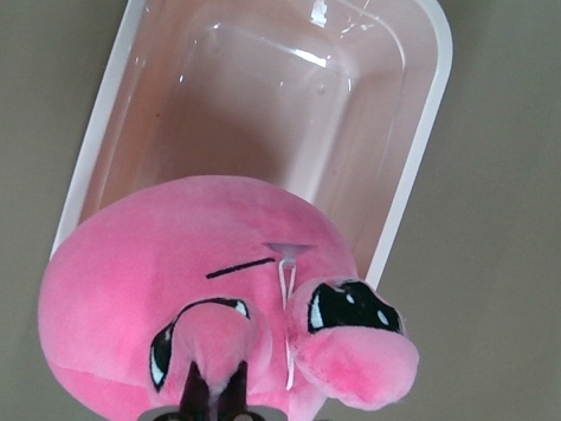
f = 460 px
1. am i right that point (416, 123) is further from camera than point (18, 254)
True or false?
False.
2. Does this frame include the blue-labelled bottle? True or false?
False.
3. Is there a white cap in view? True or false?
False.
4. Say the depth of point (354, 164). In metres, please. No need to be exact.
0.43
